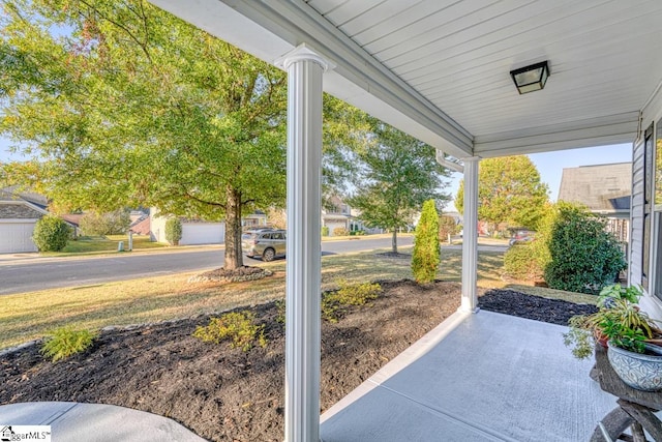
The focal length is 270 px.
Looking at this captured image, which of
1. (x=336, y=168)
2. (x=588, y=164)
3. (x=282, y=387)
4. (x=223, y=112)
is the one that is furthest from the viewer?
(x=588, y=164)

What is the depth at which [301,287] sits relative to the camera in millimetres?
1474

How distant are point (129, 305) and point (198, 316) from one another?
146 centimetres

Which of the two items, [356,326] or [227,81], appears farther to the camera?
[227,81]

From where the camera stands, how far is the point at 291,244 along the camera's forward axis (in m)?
1.47

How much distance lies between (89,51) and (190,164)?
1720 millimetres

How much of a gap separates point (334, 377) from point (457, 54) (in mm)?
2734

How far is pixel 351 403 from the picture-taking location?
2092 mm

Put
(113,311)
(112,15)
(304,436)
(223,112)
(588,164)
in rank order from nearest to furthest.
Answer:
(304,436) < (112,15) < (113,311) < (223,112) < (588,164)

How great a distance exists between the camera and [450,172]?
1055 centimetres

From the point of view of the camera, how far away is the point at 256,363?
254 centimetres

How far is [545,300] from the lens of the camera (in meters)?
4.98

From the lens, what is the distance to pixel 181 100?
163 inches

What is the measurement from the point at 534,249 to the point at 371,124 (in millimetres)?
5598

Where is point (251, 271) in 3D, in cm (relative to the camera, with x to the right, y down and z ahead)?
(-191, 122, 652)

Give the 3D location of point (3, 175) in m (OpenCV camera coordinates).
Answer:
(-4.05, -0.56, 3.34)

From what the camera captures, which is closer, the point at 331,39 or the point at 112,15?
the point at 331,39

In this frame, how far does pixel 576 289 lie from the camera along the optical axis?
5.80m

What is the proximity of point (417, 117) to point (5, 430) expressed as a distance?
12.5ft

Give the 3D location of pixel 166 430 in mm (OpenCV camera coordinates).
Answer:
(-1061, 1343, 1738)

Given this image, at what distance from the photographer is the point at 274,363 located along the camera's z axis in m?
2.55

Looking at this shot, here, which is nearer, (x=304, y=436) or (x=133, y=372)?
(x=304, y=436)

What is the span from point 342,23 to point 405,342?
315 cm
